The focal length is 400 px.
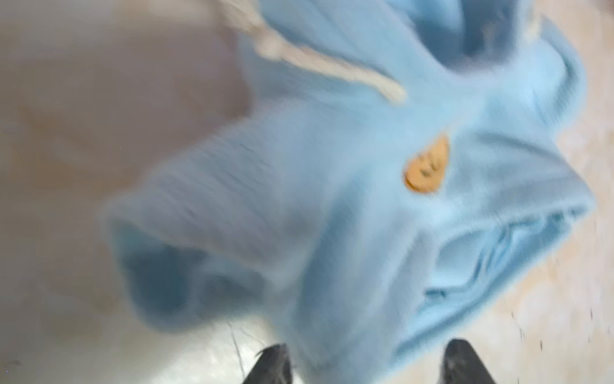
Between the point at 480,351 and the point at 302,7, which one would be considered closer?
the point at 302,7

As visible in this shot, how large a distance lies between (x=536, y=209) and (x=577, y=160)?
8.9 centimetres

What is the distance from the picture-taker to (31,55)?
109 mm

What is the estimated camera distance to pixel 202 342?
0.136 m

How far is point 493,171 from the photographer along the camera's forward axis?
156mm

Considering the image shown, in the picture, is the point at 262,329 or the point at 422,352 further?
the point at 422,352

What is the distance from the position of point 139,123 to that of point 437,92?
85 millimetres

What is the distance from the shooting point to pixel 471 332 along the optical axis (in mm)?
186

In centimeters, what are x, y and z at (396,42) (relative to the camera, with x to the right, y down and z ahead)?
(2.2, -3.4, 9.2)

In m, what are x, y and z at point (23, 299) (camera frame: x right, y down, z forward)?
(-0.071, 0.024, 0.116)

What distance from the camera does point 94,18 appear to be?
0.370ft

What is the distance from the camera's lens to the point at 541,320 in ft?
0.684

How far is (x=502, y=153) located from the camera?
0.512 ft

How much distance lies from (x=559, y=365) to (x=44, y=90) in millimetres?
265

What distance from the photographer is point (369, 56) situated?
0.312ft

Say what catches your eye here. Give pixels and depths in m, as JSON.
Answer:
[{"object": "light-blue fleece hooded shirt", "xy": [380, 147], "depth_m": 0.115}]

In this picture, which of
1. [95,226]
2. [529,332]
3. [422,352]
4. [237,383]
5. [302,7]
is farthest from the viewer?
[529,332]
